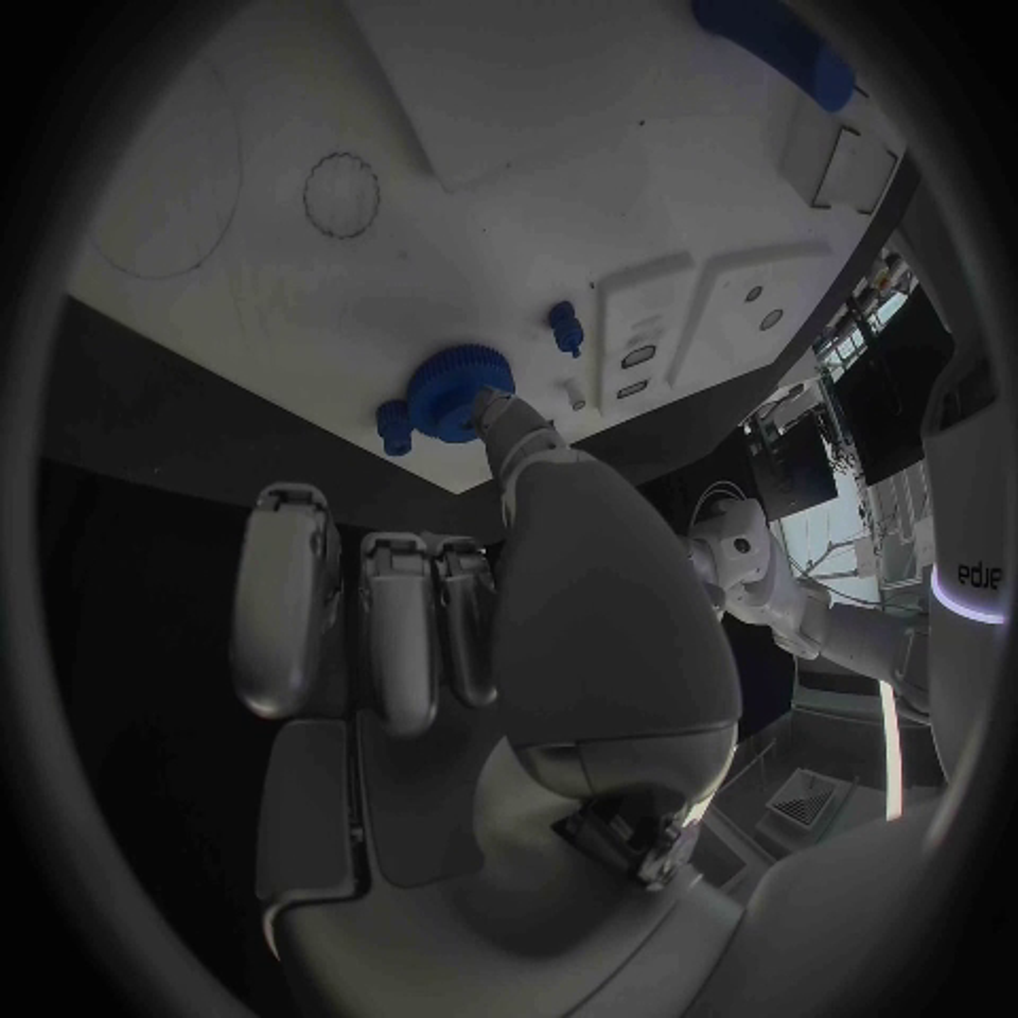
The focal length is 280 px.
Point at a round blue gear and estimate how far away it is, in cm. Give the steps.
Location: (444, 391)
Edges: (423, 432), (490, 349)
Size in pixels = √((490 - 423)² + (432 - 349)²) = 107 px
Physical size ≈ 5.0 cm
Distance from the camera = focal length × physical size / size in pixels = 280 × 5.0 / 107 = 13.1 cm
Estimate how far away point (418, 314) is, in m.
0.105
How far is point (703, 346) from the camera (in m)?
0.164
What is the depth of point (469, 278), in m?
0.098
